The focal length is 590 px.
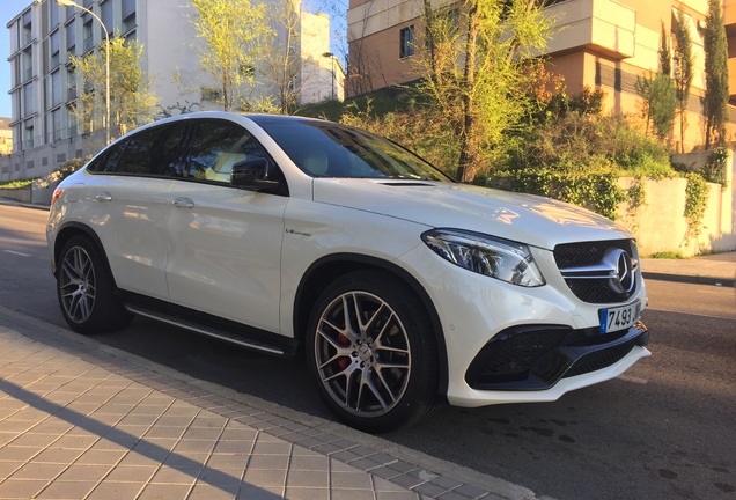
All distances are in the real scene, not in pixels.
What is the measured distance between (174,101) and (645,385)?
41.6 meters

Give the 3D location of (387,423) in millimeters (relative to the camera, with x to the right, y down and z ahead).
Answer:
(106, 963, 3266)

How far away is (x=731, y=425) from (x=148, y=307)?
4.25 meters

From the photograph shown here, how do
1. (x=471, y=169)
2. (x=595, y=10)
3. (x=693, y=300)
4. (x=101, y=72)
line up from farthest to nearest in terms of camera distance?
(x=101, y=72) > (x=595, y=10) > (x=471, y=169) > (x=693, y=300)

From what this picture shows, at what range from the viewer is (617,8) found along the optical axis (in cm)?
1995

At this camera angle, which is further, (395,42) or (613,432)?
(395,42)

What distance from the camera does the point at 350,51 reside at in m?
29.5

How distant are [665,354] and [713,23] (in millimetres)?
23539

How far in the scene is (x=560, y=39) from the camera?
65.3 ft

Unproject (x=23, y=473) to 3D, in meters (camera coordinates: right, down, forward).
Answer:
(-1.49, 0.97, 2.54)

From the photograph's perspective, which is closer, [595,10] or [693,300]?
[693,300]

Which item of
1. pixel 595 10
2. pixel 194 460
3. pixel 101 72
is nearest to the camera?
pixel 194 460

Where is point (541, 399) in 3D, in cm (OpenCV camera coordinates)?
(87, 76, 297)

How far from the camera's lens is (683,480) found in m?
3.03

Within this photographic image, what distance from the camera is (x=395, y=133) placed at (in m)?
18.6

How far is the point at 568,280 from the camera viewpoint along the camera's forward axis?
10.1ft

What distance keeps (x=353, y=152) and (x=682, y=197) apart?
1473 centimetres

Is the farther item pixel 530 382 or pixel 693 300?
pixel 693 300

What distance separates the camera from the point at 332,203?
138 inches

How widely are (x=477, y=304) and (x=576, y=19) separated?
19484 millimetres

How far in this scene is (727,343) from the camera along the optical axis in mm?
5965

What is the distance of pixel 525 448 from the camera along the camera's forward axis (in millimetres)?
3369

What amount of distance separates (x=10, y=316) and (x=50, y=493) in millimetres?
3912
